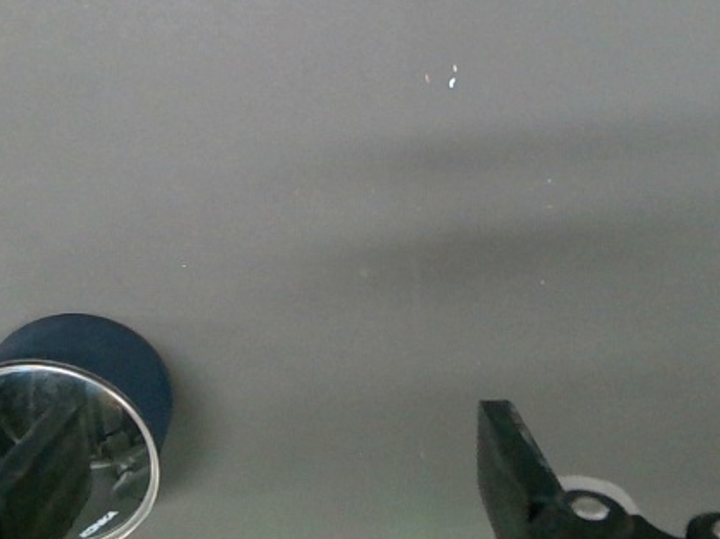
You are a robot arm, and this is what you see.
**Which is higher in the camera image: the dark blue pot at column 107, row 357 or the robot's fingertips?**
In the camera image, the dark blue pot at column 107, row 357 appears higher than the robot's fingertips.

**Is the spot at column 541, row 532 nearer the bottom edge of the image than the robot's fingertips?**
Yes.

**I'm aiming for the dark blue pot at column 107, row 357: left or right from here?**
Easy: left.

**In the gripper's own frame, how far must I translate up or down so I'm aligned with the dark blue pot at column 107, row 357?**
Shift 95 mm down.

